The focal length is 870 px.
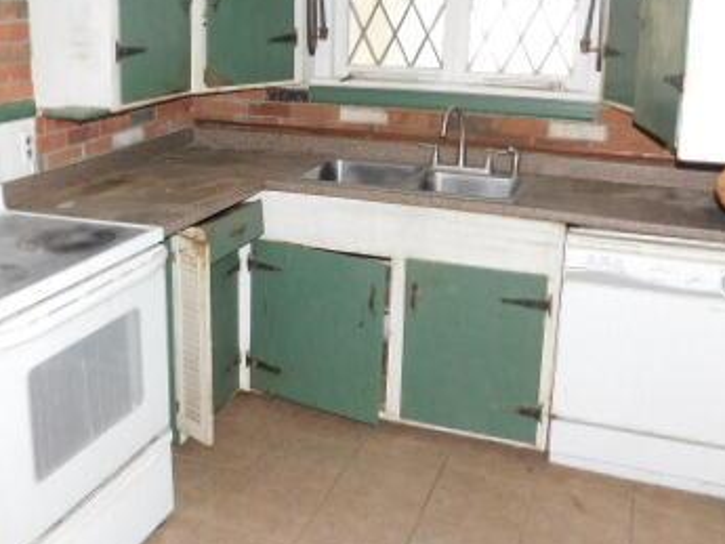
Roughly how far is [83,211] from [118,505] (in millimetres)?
873

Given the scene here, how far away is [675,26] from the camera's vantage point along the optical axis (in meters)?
2.35

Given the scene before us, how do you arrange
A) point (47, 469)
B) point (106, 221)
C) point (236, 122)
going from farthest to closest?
point (236, 122) > point (106, 221) > point (47, 469)

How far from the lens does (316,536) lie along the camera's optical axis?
104 inches

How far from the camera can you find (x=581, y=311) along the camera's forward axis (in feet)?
9.39

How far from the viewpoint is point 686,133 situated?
224 cm

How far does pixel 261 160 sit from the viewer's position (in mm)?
3448

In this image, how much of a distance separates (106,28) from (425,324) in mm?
1441

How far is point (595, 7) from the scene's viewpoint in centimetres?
314

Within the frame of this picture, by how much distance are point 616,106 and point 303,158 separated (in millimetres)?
1201

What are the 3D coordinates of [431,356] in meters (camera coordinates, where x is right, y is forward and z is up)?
(0.23, 3.08, -0.28)

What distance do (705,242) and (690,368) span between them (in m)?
0.39

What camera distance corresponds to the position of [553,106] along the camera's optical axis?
324 centimetres

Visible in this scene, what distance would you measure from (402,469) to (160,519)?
2.72 ft

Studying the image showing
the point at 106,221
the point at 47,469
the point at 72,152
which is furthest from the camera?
the point at 72,152

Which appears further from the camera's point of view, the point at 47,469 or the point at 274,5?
the point at 274,5

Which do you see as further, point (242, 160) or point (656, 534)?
point (242, 160)

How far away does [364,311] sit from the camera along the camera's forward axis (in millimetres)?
3072

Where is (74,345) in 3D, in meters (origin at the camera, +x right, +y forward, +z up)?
(-0.70, 2.09, -0.18)

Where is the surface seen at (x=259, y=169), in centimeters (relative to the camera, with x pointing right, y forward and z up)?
(-39, 328, 39)

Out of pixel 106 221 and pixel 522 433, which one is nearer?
pixel 106 221

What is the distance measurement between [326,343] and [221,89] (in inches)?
40.2

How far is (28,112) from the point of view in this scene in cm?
270
